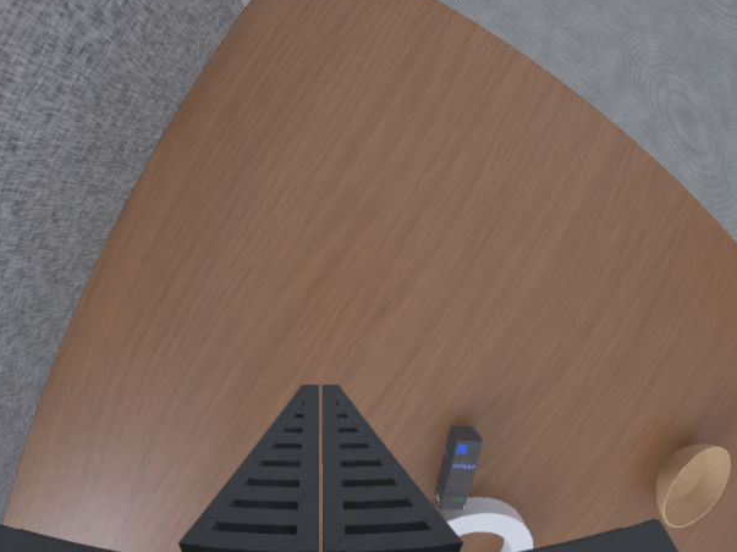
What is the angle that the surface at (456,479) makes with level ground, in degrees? 1
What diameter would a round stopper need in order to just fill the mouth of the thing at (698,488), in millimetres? 83
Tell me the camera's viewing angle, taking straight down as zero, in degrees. 7
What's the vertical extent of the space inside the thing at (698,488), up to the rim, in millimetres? 28
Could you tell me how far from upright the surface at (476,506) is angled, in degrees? 0
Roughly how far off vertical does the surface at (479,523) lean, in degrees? 90
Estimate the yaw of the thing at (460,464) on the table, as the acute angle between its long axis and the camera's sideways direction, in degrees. 83
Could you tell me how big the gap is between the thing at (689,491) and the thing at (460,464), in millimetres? 194
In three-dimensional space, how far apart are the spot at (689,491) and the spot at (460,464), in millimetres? 278
